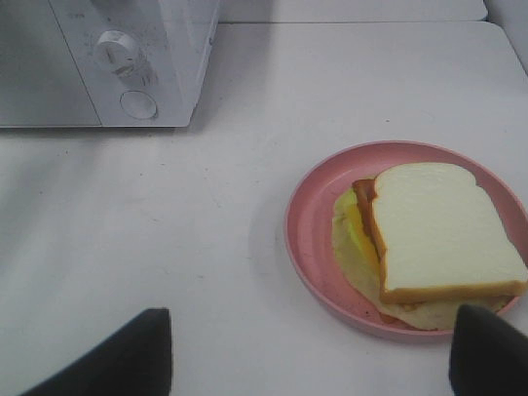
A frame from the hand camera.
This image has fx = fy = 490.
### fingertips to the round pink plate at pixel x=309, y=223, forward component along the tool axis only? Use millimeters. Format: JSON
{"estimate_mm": 309}

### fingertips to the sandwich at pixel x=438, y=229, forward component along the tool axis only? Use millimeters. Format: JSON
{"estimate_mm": 251}

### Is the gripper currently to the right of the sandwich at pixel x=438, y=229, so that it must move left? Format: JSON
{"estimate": false}

